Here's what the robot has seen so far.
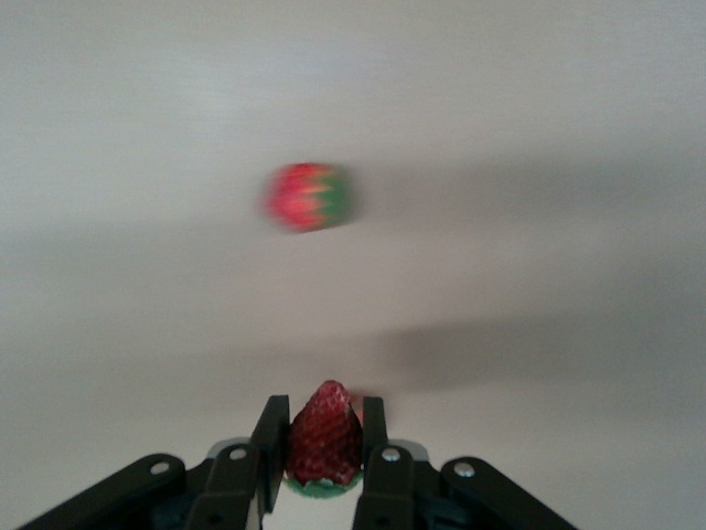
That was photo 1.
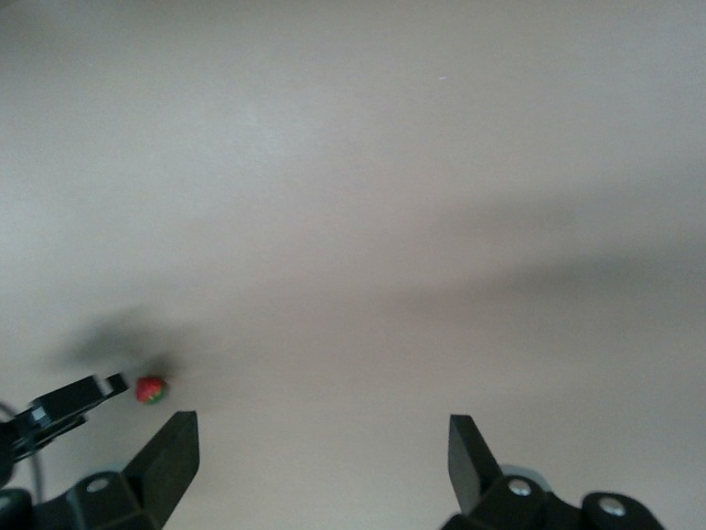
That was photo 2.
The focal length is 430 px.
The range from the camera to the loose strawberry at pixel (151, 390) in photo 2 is 0.51 m.
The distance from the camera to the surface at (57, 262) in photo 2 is 0.51 m.
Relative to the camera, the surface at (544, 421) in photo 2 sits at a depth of 0.48 m.
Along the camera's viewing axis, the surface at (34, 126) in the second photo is 0.48 m out.
